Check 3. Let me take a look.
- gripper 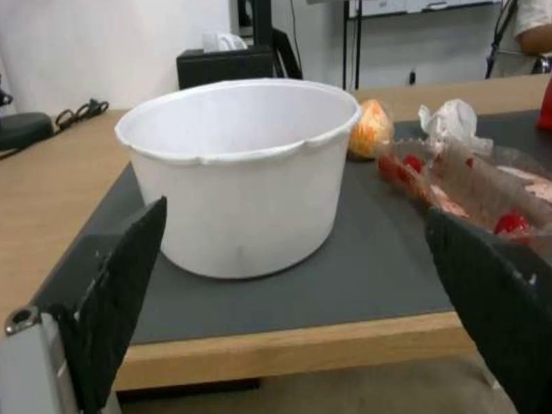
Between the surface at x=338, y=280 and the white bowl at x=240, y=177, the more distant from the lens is the surface at x=338, y=280.
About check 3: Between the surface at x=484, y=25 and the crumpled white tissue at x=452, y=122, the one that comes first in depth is the crumpled white tissue at x=452, y=122.
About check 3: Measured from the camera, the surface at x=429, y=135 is 51.2 cm away.
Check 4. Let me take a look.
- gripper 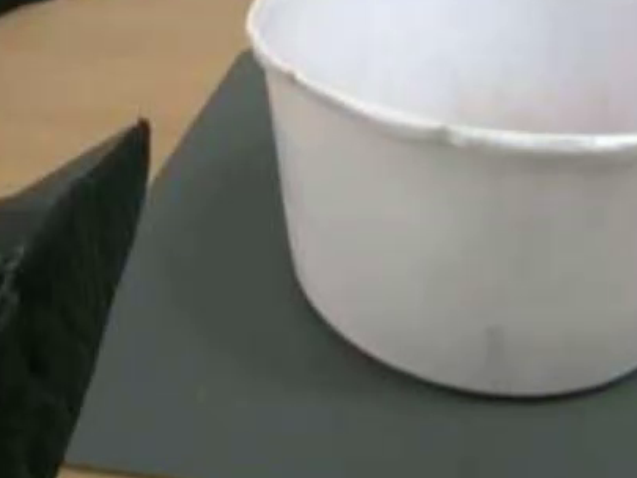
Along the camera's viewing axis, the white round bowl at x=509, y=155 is 25.1 cm out.
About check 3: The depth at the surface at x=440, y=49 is 301.8 cm.
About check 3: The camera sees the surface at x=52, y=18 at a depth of 75.9 cm.
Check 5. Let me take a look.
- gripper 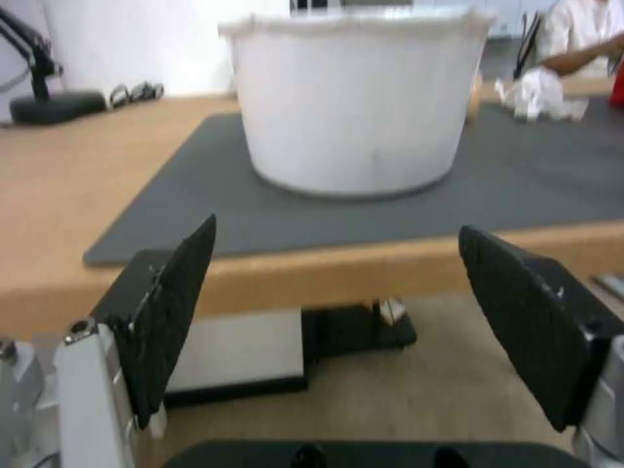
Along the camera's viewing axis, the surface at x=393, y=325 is 124.6 cm out.
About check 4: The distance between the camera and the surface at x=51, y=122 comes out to 52.2 cm.
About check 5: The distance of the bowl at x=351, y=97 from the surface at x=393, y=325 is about 114.0 cm.
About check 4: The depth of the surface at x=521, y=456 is 28.6 cm.
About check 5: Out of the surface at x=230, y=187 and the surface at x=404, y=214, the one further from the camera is the surface at x=230, y=187.
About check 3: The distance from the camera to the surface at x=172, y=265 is 31.7 cm.
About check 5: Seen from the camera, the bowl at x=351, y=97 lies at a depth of 20.0 cm.
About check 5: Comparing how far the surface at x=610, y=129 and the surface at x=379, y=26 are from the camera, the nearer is the surface at x=379, y=26.
